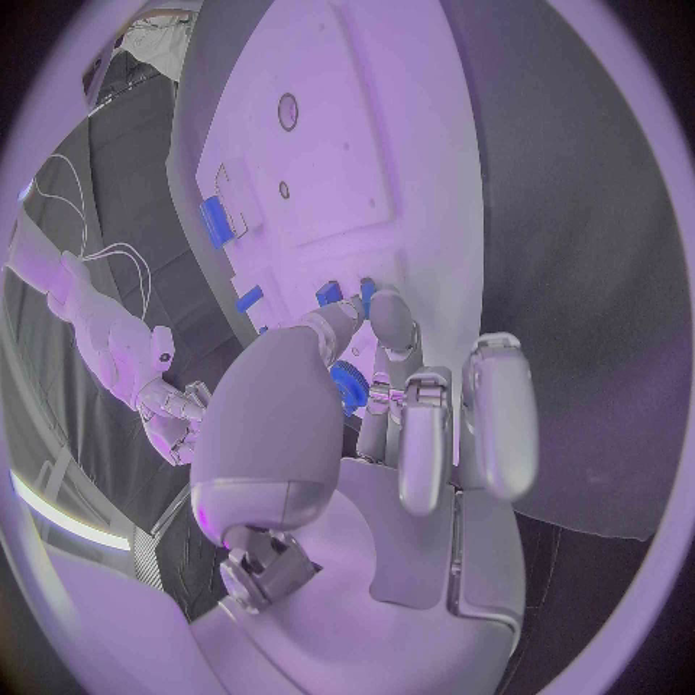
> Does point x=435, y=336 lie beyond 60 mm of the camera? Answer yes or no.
yes
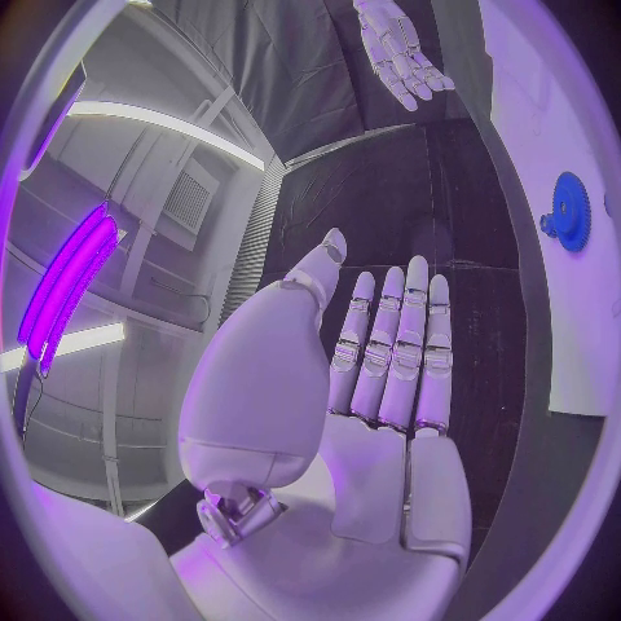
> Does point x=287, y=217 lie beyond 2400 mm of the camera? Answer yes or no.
no
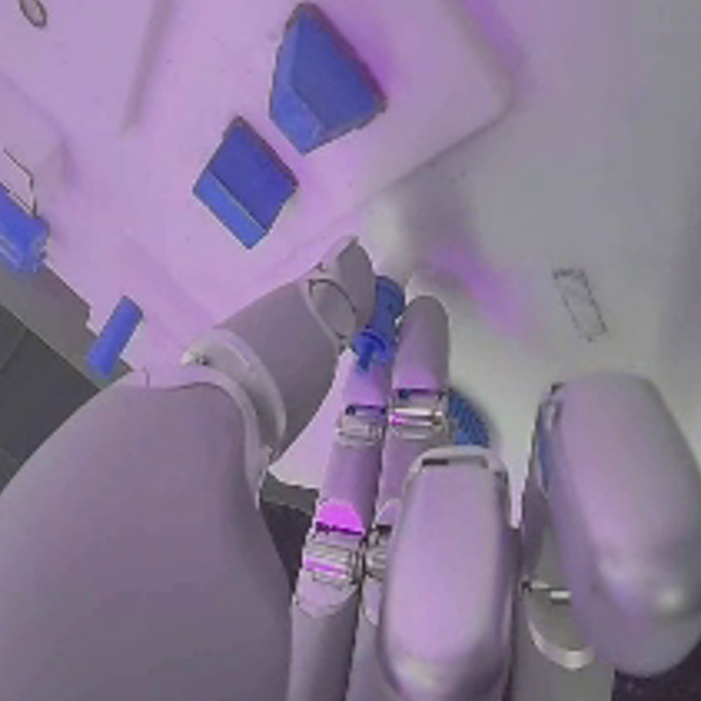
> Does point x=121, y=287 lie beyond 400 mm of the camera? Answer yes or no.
no
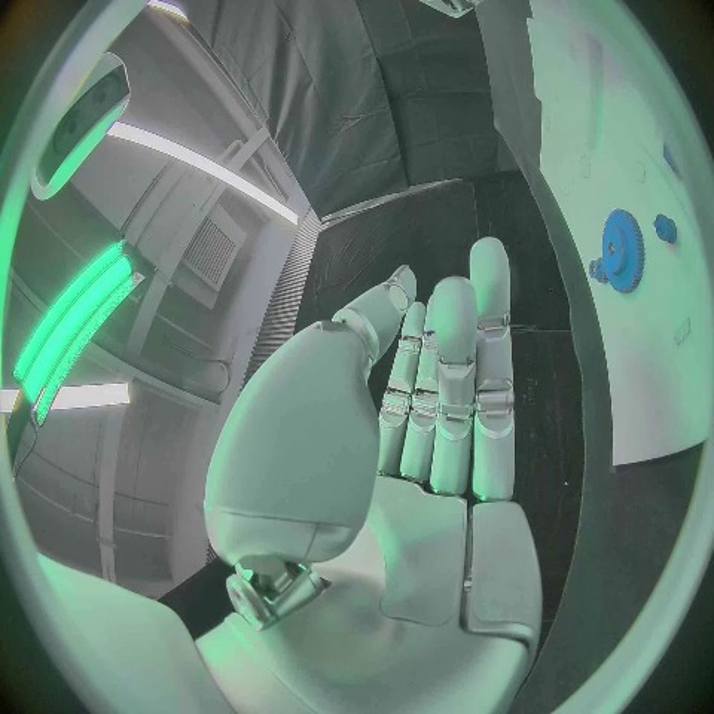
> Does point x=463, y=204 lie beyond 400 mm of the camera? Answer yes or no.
yes
